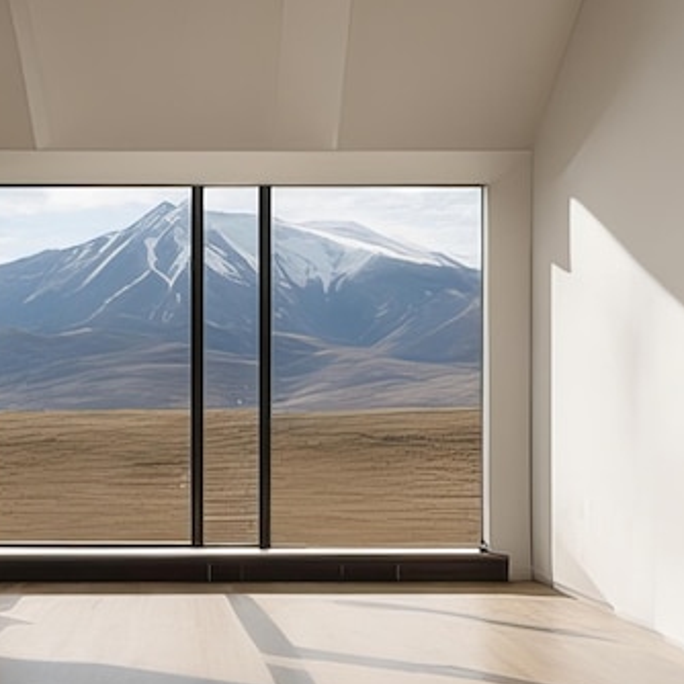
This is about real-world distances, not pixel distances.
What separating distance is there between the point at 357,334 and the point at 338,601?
219 cm

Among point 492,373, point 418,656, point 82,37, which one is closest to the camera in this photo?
point 418,656

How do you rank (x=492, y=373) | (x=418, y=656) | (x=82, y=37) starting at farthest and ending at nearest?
(x=492, y=373) > (x=82, y=37) > (x=418, y=656)

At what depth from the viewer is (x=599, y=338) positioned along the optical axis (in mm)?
8417

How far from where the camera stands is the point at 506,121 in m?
9.32

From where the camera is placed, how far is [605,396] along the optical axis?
327 inches

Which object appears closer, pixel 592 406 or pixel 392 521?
pixel 592 406

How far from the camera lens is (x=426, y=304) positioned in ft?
33.5

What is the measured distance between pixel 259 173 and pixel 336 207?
2.33 ft

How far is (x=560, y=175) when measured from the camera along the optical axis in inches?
356

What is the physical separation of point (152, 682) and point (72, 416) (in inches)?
156

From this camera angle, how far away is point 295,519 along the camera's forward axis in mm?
9973

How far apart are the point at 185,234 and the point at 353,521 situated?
7.37 feet

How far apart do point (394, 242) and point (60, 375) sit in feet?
8.11

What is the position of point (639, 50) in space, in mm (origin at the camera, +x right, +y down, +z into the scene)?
(1528, -1500, 7598)

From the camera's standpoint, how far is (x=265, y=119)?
9.00 metres

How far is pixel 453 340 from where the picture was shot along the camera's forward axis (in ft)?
33.5

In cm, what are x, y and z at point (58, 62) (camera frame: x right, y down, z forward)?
(-167, -165, 848)

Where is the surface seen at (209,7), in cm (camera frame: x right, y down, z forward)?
(-74, -188, 814)

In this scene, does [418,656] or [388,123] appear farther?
[388,123]

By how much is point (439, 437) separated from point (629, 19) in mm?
3516

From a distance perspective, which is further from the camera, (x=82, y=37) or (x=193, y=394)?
(x=193, y=394)

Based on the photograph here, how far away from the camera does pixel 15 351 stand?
993 centimetres
